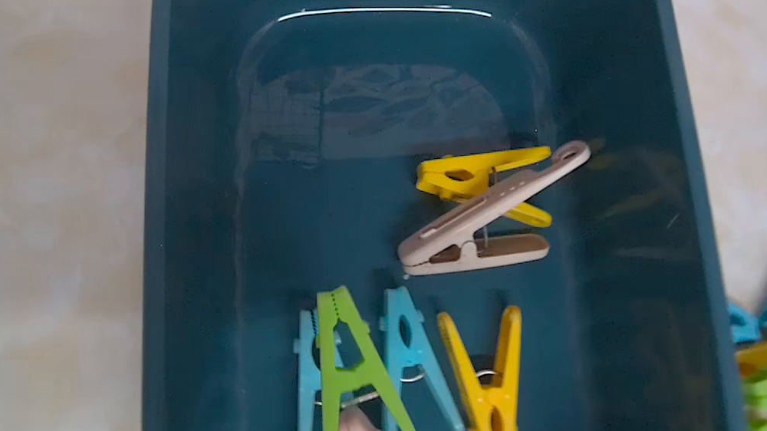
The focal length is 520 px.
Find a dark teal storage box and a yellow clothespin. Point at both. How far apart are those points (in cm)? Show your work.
Dark teal storage box: at (401, 10), depth ≈ 22.0 cm
Yellow clothespin: at (488, 400), depth ≈ 18.7 cm
Difference in the image plane ≈ 14.9 cm
Depth difference = 22.0 − 18.7 = 3.3 cm
Distance = √(difference in the image plane² + depth difference²) = √(14.9² + 3.3²) = 15.3 cm
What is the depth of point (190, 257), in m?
0.154
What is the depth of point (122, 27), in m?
0.214
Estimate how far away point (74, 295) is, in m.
0.195
